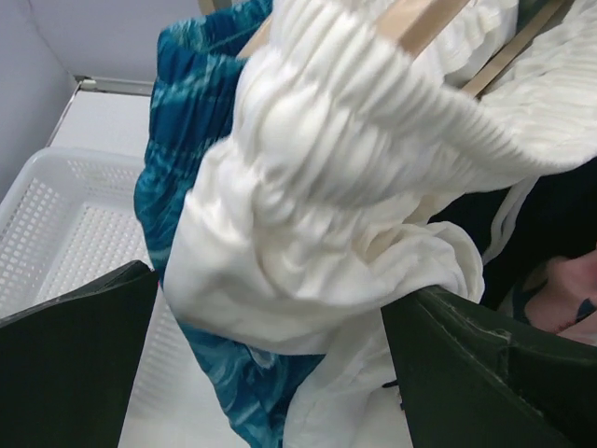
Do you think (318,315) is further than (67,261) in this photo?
No

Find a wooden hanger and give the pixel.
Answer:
[416, 23]

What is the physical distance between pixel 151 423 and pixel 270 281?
0.508 metres

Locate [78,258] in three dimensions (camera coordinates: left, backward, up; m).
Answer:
(0.340, -0.599, -0.053)

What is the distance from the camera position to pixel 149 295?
5.41 inches

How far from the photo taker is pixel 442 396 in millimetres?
97

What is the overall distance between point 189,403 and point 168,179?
1.548ft

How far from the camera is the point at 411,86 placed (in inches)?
3.03

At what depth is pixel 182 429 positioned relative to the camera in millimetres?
495

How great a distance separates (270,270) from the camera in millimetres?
90

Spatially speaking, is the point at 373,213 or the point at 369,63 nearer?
the point at 369,63

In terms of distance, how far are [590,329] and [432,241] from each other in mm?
116

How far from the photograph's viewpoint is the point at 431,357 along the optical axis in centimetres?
10.3

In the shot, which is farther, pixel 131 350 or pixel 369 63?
pixel 131 350

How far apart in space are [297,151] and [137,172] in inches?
20.67

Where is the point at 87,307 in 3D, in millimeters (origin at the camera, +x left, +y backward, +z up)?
(52, -95, -20)

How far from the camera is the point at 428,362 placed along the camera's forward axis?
0.105 meters

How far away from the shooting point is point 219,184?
0.283 ft

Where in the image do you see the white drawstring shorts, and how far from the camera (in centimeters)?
[327, 168], 8.2 centimeters
